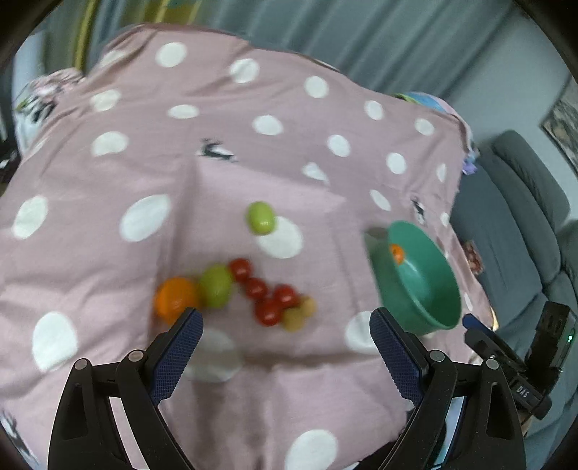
> Sweeping your eyes across from the left edge, would the green bowl seen at (420, 291) be seen before or after the midpoint?
[A] after
[B] before
[A]
> A graduated filter darkens the photo progressively toward its bottom edge. Which of the green fruit seen at (259, 213) or the orange fruit seen at (177, 294) gets darkened more?
[A] the green fruit
[B] the orange fruit
[B]
> Rotate the picture 90 degrees anticlockwise: which edge, bottom or top, is the orange fruit seen at (177, 294) now closer to?
[A] bottom
[B] top
[A]
